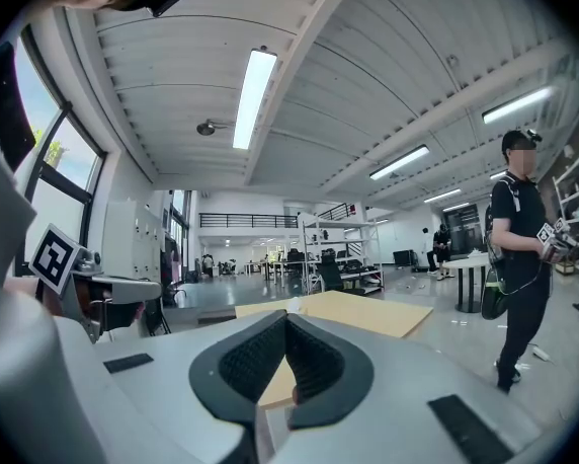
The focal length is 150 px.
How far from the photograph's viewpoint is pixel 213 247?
15.720 ft

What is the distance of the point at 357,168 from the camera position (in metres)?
2.71

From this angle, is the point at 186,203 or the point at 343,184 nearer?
the point at 343,184

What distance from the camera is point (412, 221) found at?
428.6 cm

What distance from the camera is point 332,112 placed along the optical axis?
165.1 cm

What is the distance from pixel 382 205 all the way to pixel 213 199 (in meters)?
5.33

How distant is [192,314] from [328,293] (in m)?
2.42

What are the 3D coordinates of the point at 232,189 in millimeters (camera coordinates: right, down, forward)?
(-1164, -863, 2979)

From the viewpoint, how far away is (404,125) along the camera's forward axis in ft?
5.62

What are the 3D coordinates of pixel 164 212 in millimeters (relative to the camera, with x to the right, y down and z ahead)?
(-2871, -477, 2952)

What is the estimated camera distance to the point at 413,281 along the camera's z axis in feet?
12.26

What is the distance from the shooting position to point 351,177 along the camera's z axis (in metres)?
3.05

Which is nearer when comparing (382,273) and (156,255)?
(156,255)

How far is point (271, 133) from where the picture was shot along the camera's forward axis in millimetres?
1960

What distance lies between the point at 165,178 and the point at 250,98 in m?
2.47

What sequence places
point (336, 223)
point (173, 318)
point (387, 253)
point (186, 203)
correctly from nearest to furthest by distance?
1. point (173, 318)
2. point (336, 223)
3. point (186, 203)
4. point (387, 253)

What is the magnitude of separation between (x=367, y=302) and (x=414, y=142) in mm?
2711

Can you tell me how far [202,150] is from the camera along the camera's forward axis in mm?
2066

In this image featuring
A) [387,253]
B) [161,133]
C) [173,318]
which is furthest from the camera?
[387,253]

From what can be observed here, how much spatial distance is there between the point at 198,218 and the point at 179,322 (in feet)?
10.21

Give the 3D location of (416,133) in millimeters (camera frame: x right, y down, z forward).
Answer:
(1830, -1447, 1632)

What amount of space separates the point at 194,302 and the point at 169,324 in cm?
69.5

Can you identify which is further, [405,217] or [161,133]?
[405,217]
